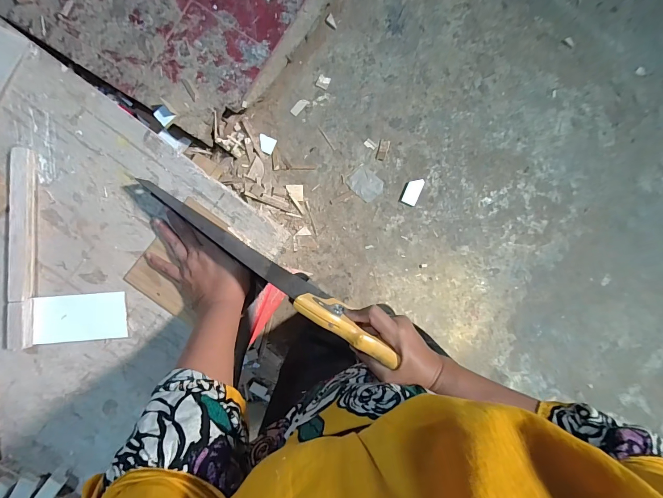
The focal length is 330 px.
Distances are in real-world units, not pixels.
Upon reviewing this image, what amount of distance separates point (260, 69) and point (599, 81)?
1.173 meters

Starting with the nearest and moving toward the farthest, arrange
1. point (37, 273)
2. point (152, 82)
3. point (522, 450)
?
point (522, 450) < point (37, 273) < point (152, 82)

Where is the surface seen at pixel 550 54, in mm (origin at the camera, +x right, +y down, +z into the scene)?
(765, -678, 1138)

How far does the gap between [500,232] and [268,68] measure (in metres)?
0.973

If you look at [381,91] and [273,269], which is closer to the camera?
[273,269]

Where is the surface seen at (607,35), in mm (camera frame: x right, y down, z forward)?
(959, -741, 1129)

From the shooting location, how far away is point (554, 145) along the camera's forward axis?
1167mm

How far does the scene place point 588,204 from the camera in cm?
116.6

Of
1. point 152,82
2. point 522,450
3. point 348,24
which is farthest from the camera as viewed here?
point 348,24

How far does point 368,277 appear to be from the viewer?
3.915 feet

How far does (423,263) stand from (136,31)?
3.932ft

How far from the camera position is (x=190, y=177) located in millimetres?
469

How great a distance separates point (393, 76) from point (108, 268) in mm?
1066

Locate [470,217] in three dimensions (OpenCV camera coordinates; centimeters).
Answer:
(50.2, -11.4, 117.7)

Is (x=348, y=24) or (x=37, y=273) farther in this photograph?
(x=348, y=24)

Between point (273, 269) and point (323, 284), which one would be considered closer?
point (273, 269)

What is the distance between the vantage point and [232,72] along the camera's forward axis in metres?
1.017

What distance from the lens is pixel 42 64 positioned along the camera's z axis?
450 mm

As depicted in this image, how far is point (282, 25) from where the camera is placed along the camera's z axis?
1.009 metres

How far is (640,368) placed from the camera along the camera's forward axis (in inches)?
48.64

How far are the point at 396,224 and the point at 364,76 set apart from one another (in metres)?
0.526

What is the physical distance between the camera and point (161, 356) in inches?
18.49

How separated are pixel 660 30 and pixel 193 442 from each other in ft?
5.926
